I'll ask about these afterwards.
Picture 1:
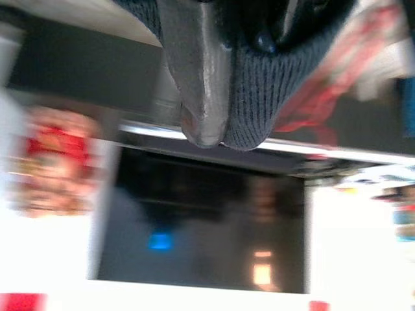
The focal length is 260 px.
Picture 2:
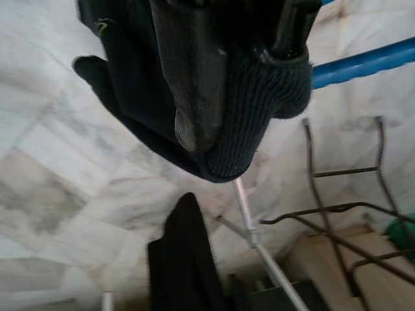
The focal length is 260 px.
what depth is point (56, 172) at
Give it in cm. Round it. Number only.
86

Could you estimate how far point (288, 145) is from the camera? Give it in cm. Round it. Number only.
106

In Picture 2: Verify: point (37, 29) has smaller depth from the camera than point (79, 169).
Yes

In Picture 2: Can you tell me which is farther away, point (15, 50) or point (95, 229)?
point (95, 229)

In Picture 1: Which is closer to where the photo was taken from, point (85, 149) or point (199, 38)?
point (199, 38)

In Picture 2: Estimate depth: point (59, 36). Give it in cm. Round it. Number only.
65

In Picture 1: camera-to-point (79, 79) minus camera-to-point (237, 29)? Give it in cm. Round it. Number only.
82

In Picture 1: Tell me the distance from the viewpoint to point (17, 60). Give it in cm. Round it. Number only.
87

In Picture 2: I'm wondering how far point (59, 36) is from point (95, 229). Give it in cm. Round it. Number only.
72

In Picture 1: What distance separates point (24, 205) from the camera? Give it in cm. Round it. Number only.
90

